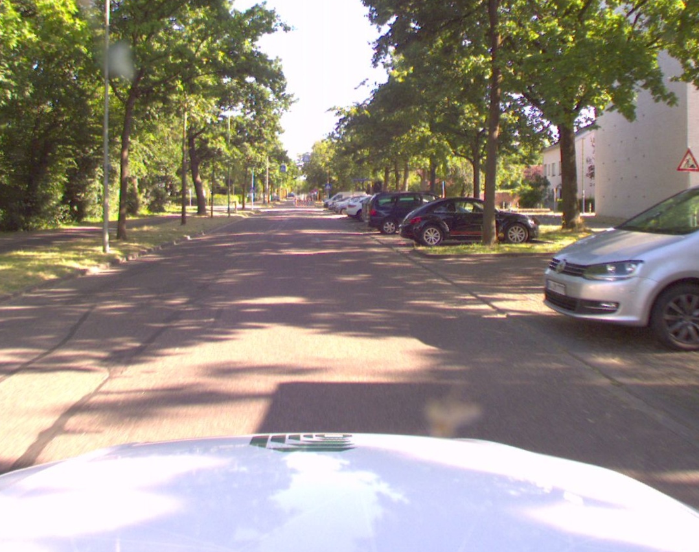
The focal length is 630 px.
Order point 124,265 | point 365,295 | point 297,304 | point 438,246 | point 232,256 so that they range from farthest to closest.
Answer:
point 438,246 → point 232,256 → point 124,265 → point 365,295 → point 297,304

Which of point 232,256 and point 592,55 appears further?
point 232,256

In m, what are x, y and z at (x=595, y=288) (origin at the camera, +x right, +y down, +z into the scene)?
(2.41, 0.10, 6.60)

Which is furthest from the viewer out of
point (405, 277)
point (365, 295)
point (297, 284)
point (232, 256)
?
point (232, 256)

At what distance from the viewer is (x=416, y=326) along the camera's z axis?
7.60 meters

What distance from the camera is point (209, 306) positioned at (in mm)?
8997

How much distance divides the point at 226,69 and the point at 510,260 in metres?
13.4

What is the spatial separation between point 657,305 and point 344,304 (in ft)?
13.1

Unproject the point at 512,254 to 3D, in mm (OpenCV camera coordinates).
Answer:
(3867, -565, 15723)

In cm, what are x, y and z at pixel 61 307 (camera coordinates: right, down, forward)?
(-429, 46, 906)

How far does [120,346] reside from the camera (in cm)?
659

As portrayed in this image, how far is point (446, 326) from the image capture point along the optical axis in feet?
24.5

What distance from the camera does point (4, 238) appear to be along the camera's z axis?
865 inches

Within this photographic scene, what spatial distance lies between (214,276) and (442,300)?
5.25m

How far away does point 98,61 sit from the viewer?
19.8 meters

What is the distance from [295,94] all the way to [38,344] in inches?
1895

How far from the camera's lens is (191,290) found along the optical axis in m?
10.7

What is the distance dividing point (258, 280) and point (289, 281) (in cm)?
62

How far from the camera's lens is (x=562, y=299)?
7.23m

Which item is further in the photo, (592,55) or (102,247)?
(102,247)

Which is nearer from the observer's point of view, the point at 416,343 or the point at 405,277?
the point at 416,343

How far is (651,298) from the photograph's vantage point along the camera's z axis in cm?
649

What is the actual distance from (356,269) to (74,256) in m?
7.44
